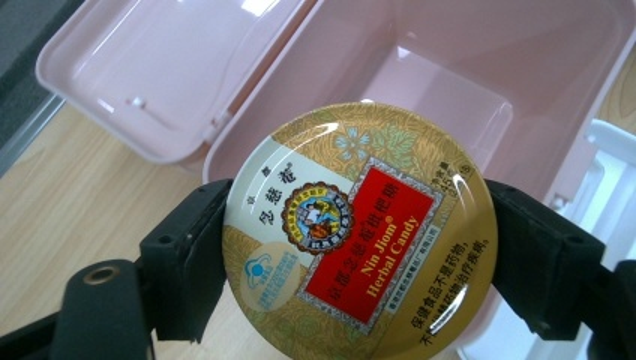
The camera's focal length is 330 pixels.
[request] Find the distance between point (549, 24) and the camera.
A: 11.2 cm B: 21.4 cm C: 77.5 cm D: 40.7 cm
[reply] B: 21.4 cm
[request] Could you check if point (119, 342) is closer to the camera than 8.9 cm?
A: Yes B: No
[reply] A: Yes
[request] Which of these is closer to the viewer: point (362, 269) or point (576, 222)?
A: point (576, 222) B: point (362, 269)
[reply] B: point (362, 269)
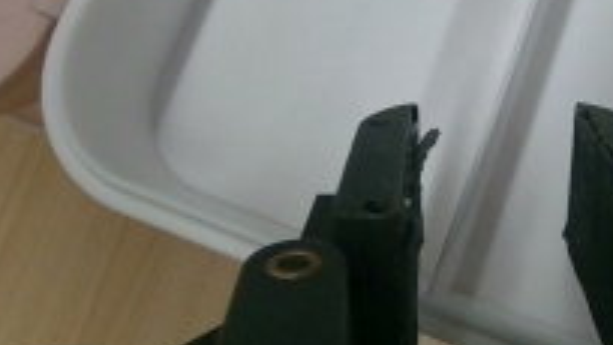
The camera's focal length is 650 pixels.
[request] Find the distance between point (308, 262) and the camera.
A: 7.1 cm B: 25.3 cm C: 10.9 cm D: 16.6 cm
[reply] A: 7.1 cm
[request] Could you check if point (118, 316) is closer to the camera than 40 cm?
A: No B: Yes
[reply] B: Yes
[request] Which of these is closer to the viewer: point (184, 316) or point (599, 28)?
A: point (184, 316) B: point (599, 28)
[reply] B: point (599, 28)
